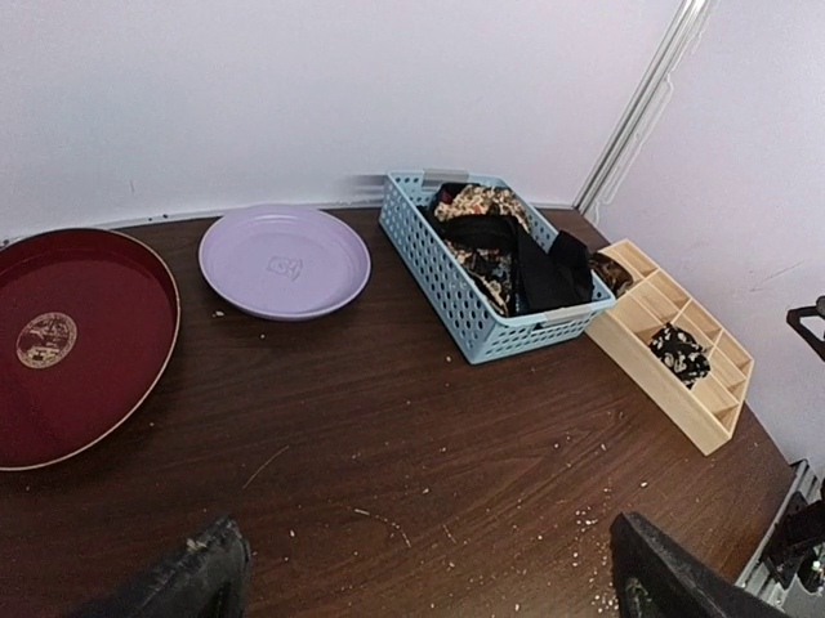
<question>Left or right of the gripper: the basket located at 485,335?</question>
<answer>right</answer>
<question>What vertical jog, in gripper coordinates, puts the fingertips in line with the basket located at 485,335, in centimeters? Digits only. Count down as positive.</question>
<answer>11.1</answer>
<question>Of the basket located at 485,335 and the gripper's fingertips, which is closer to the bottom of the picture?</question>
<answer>the gripper's fingertips</answer>
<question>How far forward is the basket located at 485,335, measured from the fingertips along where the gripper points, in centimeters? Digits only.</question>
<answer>33.1</answer>
